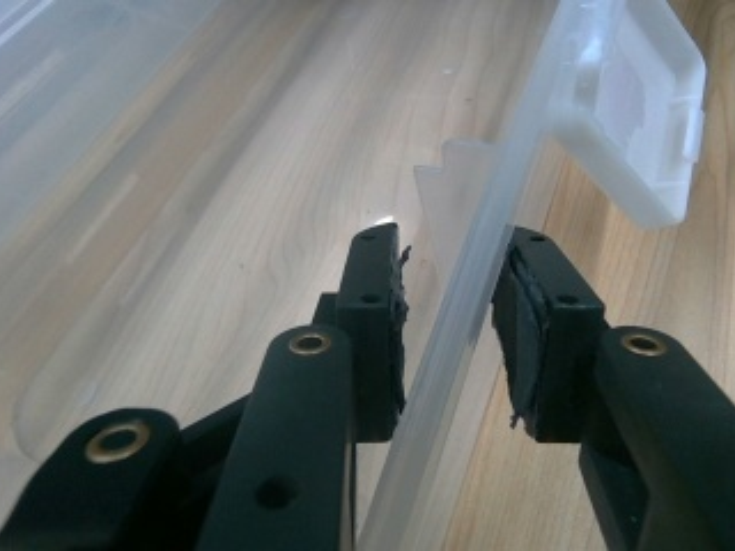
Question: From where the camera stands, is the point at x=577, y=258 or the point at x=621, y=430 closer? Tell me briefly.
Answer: Pretty sure it's the point at x=621, y=430.

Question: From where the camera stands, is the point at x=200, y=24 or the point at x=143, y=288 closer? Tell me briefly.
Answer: Pretty sure it's the point at x=143, y=288.

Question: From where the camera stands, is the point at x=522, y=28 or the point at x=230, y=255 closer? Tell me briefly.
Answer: Pretty sure it's the point at x=230, y=255.

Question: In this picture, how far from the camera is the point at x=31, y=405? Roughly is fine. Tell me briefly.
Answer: Around 21 cm.

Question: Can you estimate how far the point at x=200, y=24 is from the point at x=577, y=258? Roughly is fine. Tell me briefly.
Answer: Roughly 29 cm in a straight line.

